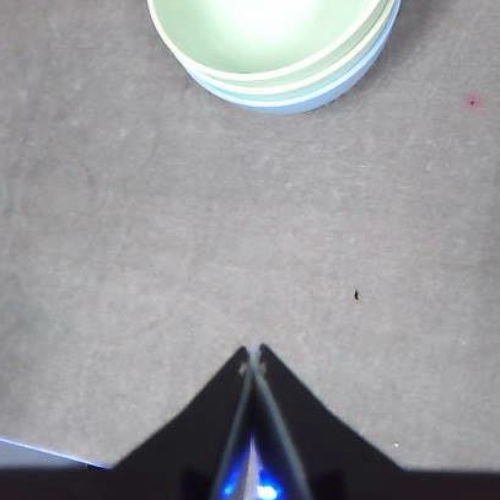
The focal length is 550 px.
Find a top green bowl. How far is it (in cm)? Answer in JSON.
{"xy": [240, 21], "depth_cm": 37.3}
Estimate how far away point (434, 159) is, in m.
0.331
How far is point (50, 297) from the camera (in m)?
0.380
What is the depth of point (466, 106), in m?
0.331
